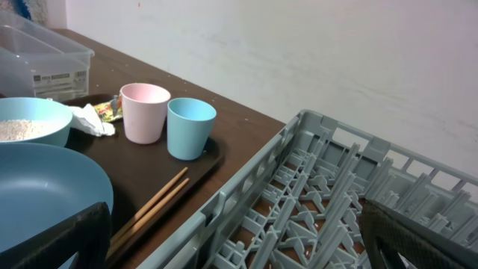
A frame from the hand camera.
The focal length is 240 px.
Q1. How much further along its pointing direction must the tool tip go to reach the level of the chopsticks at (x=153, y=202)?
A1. 16.6 centimetres

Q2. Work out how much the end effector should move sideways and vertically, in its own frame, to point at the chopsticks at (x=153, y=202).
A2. left 10.5 centimetres, down 13.2 centimetres

